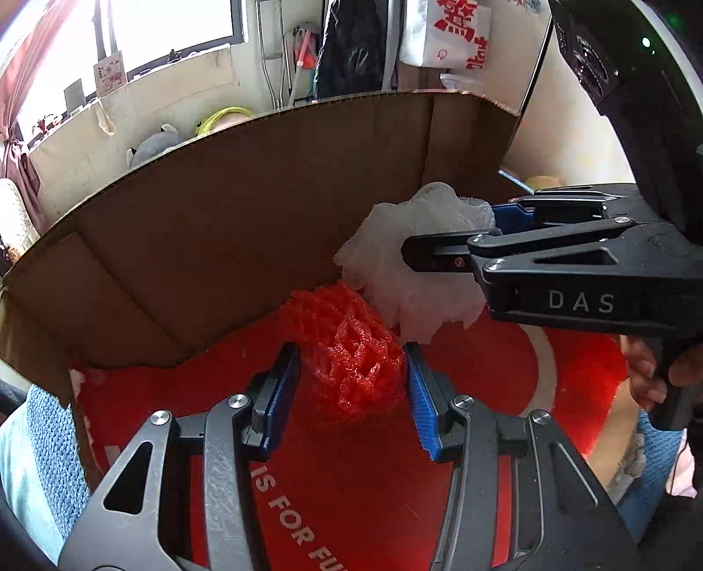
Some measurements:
**distance from camera to the surface at (533, 101), in cm?**
64.9

**How far into the scene is the surface at (445, 258), counting from the camera, in cm?**
12.7

**How far back from the lens is the surface at (271, 344), in cm?**
19.8

**Which is closest to the camera between the surface at (529, 215) and the surface at (251, 84)?**
surface at (529, 215)

**Next, the distance between the surface at (249, 213) and the surface at (221, 247). Measure in cm.**
2.3

**I'd like to know the distance between the surface at (251, 84) and the surface at (533, 101). Measure in cm.**
141.4

